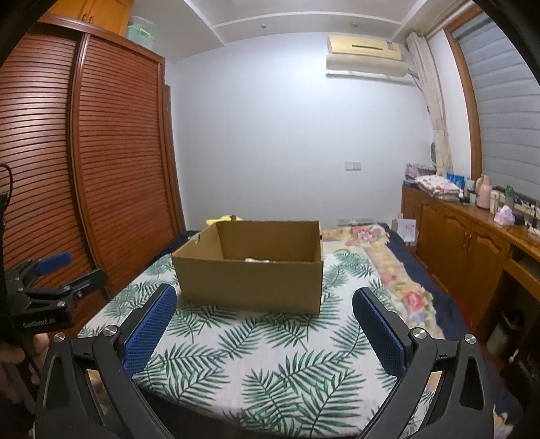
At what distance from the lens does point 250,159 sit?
7.216 feet

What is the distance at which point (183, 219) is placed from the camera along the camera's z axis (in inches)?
95.95

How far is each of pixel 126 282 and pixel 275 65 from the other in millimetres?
2337

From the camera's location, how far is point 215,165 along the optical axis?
2269 millimetres

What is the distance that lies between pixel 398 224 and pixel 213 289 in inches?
81.42

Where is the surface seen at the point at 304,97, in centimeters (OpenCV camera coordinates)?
(36.5, -126.4, 191.6)

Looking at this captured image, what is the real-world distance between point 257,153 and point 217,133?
0.509 metres

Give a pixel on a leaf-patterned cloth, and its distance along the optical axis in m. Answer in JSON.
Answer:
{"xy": [270, 359], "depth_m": 0.291}

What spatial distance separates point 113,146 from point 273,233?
36.03 inches

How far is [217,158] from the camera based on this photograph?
2.242 meters

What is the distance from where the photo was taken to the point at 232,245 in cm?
63.6

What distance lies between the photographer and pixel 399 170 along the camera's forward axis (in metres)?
1.979

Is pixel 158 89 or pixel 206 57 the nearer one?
pixel 158 89

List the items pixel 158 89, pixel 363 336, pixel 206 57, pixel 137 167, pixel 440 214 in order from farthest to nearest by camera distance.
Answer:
pixel 206 57 → pixel 440 214 → pixel 158 89 → pixel 137 167 → pixel 363 336

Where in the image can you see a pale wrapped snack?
(256,260)

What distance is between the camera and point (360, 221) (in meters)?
2.219

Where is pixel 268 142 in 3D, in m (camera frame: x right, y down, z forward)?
(-0.008, -0.805, 2.118)

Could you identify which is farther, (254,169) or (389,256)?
(254,169)

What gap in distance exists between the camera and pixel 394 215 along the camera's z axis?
2147 mm

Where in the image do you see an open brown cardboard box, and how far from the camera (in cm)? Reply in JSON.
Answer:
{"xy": [250, 283], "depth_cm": 38.6}

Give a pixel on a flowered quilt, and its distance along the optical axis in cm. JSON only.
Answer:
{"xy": [401, 272], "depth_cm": 89.9}
